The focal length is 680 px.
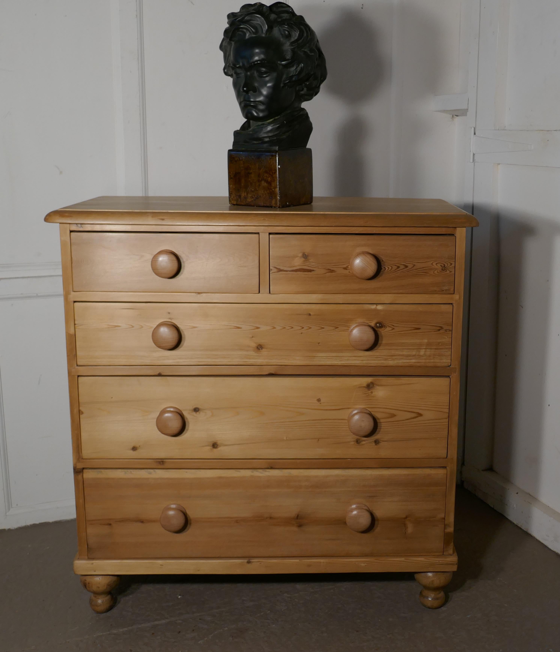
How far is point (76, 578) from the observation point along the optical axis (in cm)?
206

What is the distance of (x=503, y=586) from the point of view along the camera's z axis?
1988 millimetres

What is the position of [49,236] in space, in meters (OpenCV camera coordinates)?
(-0.76, -0.30, 2.22)

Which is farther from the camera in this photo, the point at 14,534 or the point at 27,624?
the point at 14,534

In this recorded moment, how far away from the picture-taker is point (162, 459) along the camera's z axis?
5.85ft

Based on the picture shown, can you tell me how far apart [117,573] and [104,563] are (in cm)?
5

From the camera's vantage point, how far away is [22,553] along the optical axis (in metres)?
2.18

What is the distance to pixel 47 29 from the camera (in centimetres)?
210

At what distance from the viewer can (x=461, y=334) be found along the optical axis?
1876 millimetres

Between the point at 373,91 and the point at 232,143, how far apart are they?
66 centimetres

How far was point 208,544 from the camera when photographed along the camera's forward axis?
6.00 ft

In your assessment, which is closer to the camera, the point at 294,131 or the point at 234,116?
the point at 294,131

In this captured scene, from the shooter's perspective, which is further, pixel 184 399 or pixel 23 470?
pixel 23 470

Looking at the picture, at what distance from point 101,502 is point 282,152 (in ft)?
3.43

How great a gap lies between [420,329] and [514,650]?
0.85 metres

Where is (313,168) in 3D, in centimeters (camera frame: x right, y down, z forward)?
(12, -56, 240)

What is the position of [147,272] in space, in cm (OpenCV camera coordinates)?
(-33, -13, 169)

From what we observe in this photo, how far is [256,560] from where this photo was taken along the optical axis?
1.83 m

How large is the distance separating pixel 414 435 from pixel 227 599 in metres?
0.73

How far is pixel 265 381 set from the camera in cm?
175

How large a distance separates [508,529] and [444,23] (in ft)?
5.83
